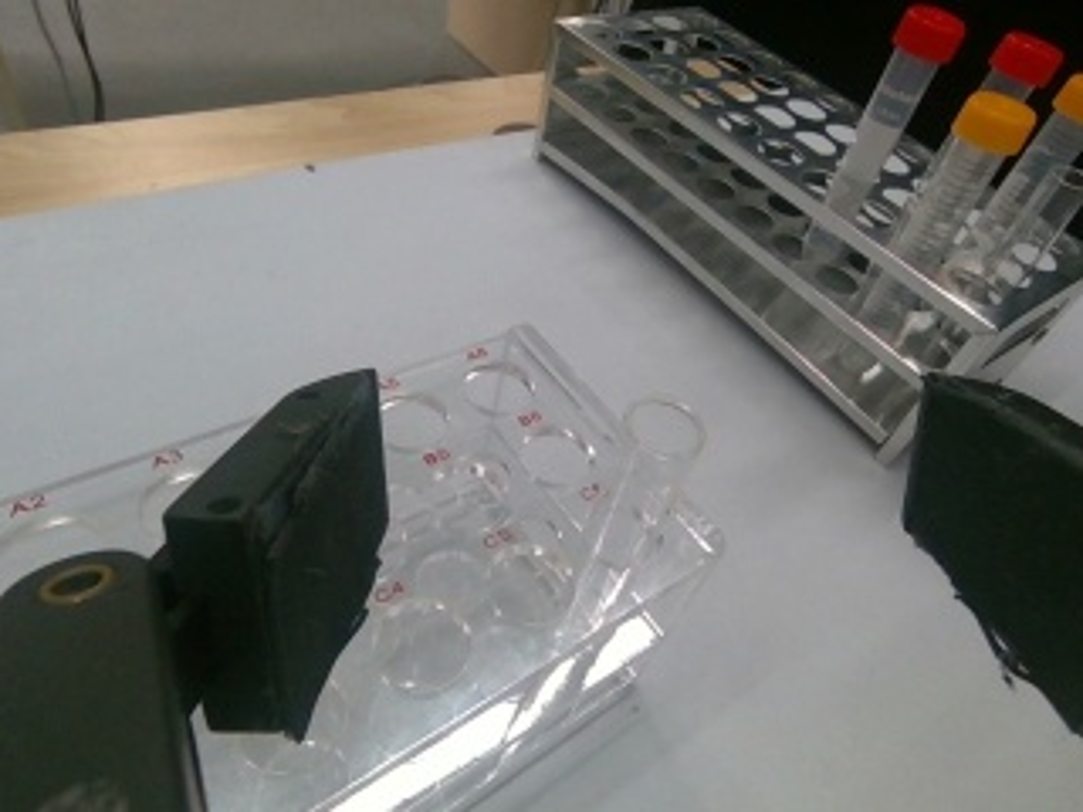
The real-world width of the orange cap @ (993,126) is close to 21 mm.
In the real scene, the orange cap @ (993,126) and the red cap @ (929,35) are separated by 50 mm, point to point.
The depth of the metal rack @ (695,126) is 307 mm.
